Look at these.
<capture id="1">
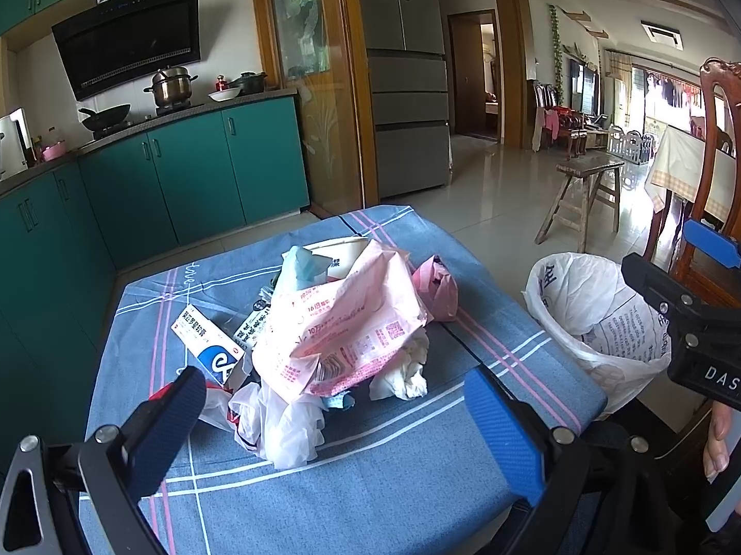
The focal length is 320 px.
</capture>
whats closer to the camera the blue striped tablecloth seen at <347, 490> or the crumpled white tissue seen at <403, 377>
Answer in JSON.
{"estimate": "blue striped tablecloth"}
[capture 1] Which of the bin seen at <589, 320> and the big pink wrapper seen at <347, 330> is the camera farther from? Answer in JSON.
{"estimate": "bin"}
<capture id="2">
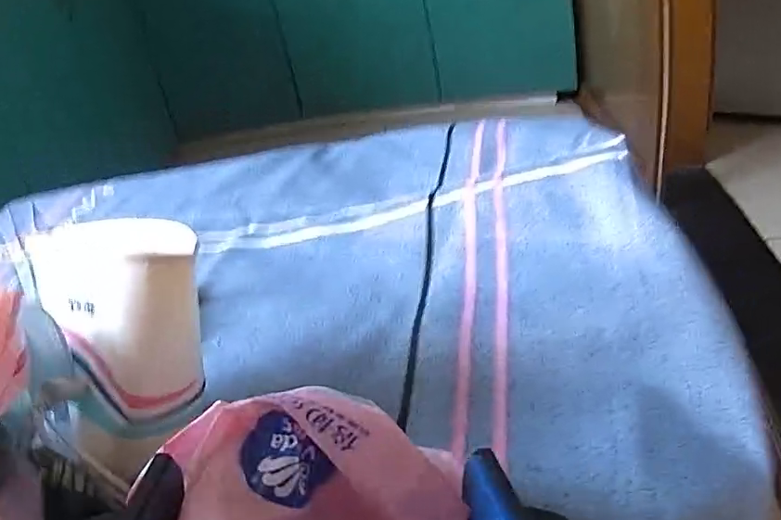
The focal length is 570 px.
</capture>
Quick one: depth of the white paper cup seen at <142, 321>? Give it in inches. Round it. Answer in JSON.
{"estimate_in": 7}
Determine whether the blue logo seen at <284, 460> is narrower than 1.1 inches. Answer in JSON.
{"estimate": true}
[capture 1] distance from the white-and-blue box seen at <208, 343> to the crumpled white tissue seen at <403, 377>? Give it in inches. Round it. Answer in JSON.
{"estimate_in": 8}
